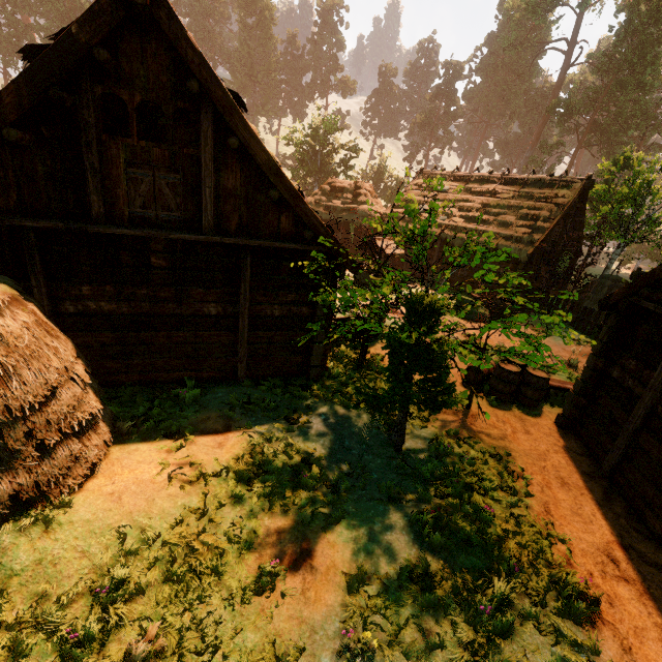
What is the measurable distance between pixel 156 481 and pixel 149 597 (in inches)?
61.5

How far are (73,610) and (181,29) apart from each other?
857cm

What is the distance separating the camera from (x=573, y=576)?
4.70 metres

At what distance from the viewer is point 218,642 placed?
12.8 feet

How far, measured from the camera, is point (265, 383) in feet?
28.9

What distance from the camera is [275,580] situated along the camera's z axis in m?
4.62

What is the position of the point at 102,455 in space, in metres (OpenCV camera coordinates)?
(-3.52, 1.93, 5.11)

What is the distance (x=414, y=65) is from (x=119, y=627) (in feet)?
277

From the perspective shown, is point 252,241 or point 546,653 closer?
point 546,653

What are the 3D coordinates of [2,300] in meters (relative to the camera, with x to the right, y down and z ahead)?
(-4.27, -0.40, 4.31)

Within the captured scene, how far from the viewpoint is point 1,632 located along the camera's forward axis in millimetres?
3518

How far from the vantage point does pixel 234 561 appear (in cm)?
481

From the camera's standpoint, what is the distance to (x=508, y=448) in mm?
7805

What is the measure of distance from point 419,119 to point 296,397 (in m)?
60.7

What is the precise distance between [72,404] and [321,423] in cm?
470

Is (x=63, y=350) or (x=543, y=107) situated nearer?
(x=63, y=350)

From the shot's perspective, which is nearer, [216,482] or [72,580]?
[72,580]

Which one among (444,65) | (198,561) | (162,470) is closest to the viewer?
(198,561)

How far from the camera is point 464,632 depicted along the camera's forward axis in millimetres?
4246

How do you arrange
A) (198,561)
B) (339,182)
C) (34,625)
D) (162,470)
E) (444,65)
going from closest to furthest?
(34,625)
(198,561)
(162,470)
(339,182)
(444,65)

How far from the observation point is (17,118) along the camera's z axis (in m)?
5.51

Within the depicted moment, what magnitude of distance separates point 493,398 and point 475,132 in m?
69.9

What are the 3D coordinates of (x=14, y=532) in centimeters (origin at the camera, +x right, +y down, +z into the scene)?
(-387, 247, 406)
